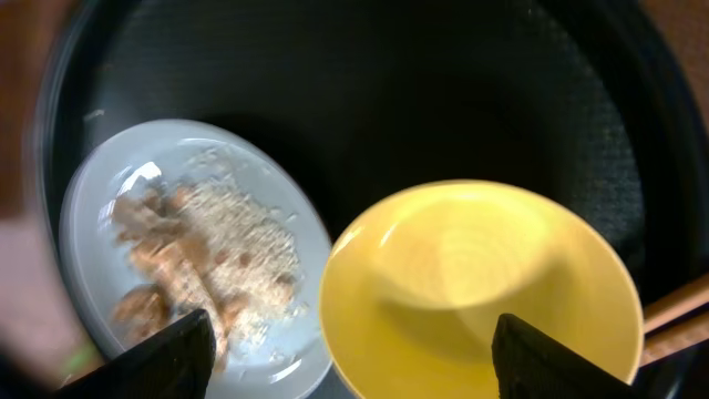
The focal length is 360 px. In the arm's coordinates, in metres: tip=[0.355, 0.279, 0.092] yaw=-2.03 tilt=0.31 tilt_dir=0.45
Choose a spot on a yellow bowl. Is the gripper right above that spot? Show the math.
Yellow bowl: pixel (466, 251)
Where the gripper would land: (397, 227)
Offset right in the picture ≈ 0.035 m
Offset up in the picture ≈ -0.010 m
Picture right, in the arm's axes = (cos(yaw), sin(yaw)) = (cos(-2.03), sin(-2.03)) = (-0.443, -0.896)
Picture up, in the arm's axes = (-sin(yaw), cos(yaw)) = (0.896, -0.443)
Move = offset right × picture right + offset up × picture up = 0.035 × (-0.443, -0.896) + (-0.010) × (0.896, -0.443) = (-0.024, -0.027) m
Target = tip + move = (0.355, 0.279) + (-0.024, -0.027) = (0.331, 0.252) m
Length of the move = √((-0.024)² + (-0.027)²) = 0.036 m
Lined up (within 0.02 m)? 0.036 ≥ 0.02, so no
